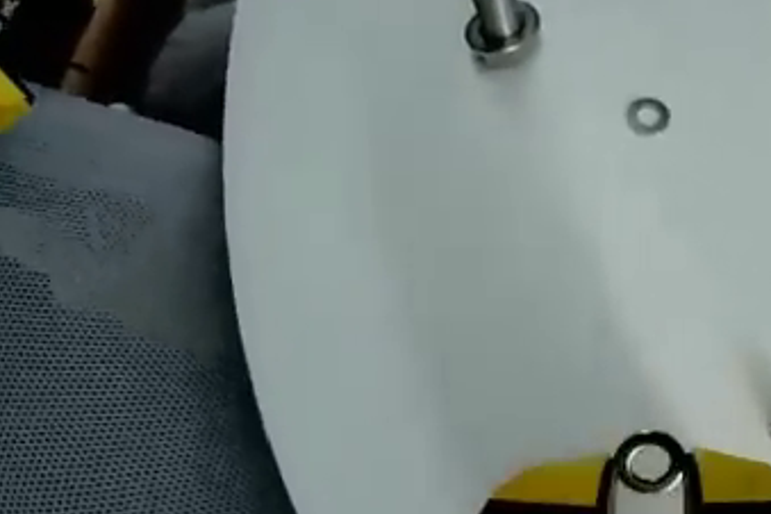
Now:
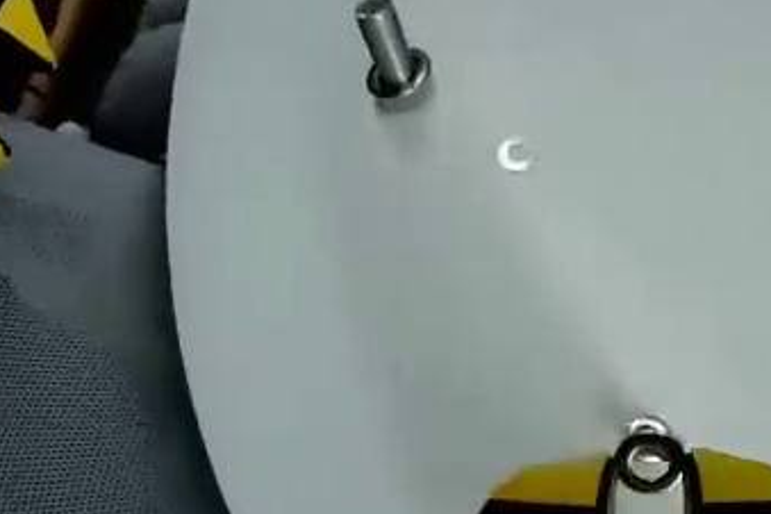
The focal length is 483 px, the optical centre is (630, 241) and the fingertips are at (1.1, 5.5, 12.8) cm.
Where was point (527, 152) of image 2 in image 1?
[661, 113]
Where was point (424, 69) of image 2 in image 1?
[531, 23]
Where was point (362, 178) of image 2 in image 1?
[461, 141]
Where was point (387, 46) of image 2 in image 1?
out of view
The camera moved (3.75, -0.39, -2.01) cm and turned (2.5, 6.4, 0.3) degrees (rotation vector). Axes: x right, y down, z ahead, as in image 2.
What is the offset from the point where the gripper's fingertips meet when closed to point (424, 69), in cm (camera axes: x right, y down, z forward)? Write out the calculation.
Same point in image 1: (531, 23)
Lens distortion: too large to triangulate
Estimated depth ≈ 22.7 cm
Right of the camera ≈ -10.9 cm
Down from the camera ≈ -9.1 cm
From the fingertips = (right, down, depth) − fingertips = (-10.9, -9.1, 22.7) − (1.1, 5.5, 12.8) = (-12.0, -14.6, 9.9) cm
Would the fingertips close on that exact spot? no
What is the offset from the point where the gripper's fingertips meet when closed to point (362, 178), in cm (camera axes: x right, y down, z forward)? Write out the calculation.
Same point in image 1: (461, 141)
Lens distortion: too large to triangulate
Estimated depth ≈ 21.9 cm
Right of the camera ≈ -13.7 cm
Down from the camera ≈ -3.2 cm
From the fingertips = (right, down, depth) − fingertips = (-13.7, -3.2, 21.9) − (1.1, 5.5, 12.8) = (-14.8, -8.7, 9.1) cm
Would the fingertips close on that exact spot? no
